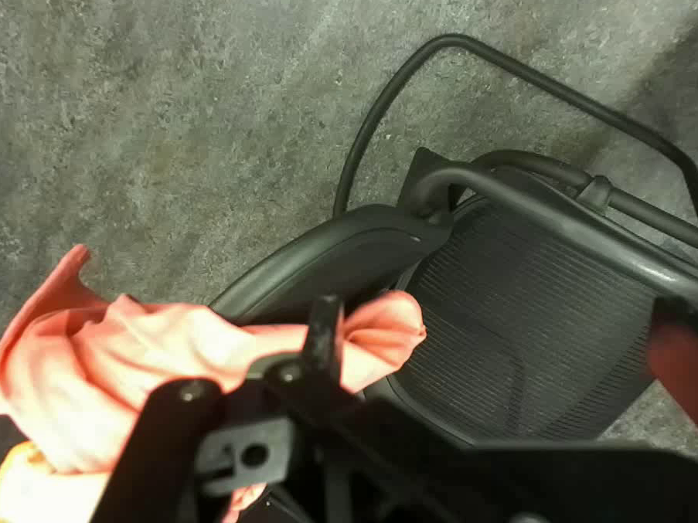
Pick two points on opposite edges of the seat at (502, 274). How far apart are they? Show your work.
Real size: about 76.2 cm
Edges: (349, 152), (644, 387)
Size in pixels = sqrt((644 - 349)^2 + (387 - 152)^2) = 377 px
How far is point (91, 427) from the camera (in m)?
0.341
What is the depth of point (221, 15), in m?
1.238
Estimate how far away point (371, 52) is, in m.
1.198
